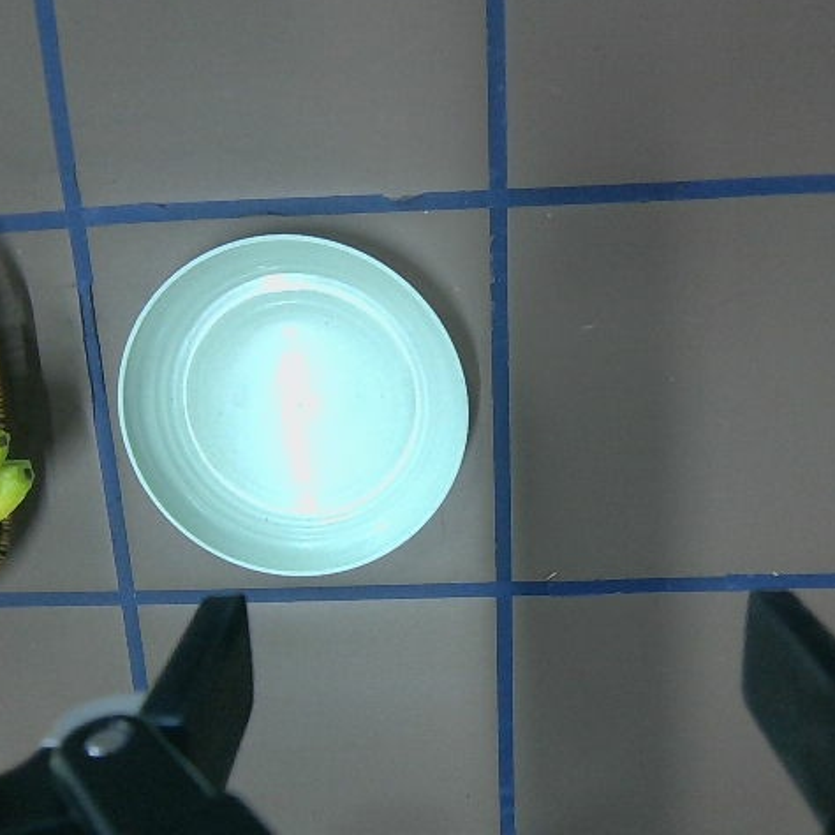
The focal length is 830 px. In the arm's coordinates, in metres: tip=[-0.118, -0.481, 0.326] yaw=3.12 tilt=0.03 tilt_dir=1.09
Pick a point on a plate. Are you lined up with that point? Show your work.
Plate: at (295, 404)
Going straight down, the gripper lands at: (476, 347)
Error right in the picture ≈ -0.105 m
Error up in the picture ≈ -0.030 m
Picture right, in the arm's axes = (cos(yaw), sin(yaw)) = (cos(3.12), sin(3.12)) = (-1.000, 0.022)
Picture up, in the arm's axes = (-sin(yaw), cos(yaw)) = (-0.022, -1.000)
Move = error right · picture right + error up · picture up = -0.105 · (-1.000, 0.022) + (-0.030) · (-0.022, -1.000) = (0.106, 0.028) m
New position = tip + move = (-0.118, -0.481) + (0.106, 0.028) = (-0.012, -0.453) m
Length of the move = √(0.106² + 0.028²) = 0.110 m
Lined up (within 0.02 m)? 0.110 ≥ 0.02, so no
